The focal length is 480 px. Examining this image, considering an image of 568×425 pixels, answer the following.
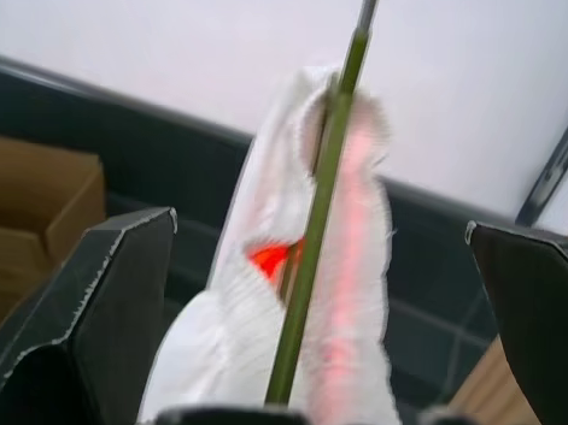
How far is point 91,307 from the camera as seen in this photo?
0.204 ft

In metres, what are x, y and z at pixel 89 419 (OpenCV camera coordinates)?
(-0.026, 0.027, 0.063)

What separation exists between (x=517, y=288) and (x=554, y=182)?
88.2 cm

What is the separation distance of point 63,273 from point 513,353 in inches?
3.10

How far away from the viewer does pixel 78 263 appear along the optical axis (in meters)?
0.069

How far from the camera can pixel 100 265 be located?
0.068m

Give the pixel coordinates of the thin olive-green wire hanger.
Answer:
(316, 237)

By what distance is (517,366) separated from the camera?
0.086m

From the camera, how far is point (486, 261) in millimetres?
98

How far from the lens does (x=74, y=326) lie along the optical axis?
0.194ft

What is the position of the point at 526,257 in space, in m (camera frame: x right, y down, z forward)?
(0.042, 0.008, 0.083)

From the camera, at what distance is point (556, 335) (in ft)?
0.246

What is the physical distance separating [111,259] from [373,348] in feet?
0.220

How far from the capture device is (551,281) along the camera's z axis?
0.076 m
